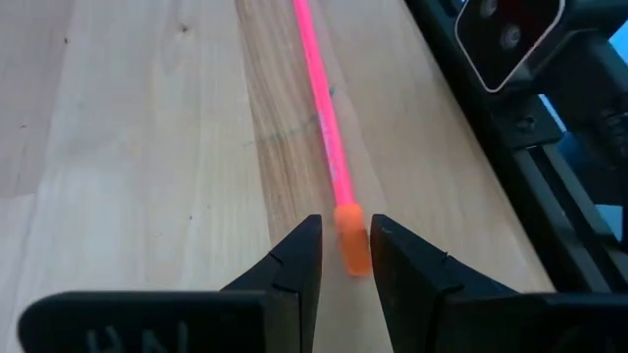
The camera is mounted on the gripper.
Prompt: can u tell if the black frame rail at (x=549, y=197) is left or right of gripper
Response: right

